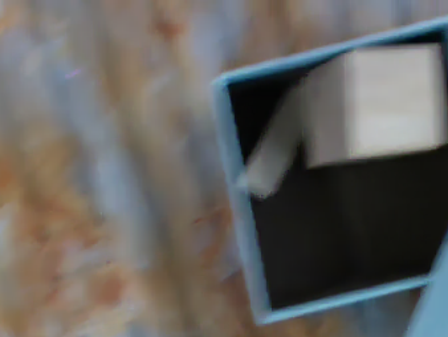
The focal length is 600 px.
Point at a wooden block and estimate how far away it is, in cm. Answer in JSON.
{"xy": [375, 108], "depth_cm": 35.6}
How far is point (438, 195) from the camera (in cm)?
42.1
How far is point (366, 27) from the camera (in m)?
0.418
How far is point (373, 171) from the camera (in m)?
0.421
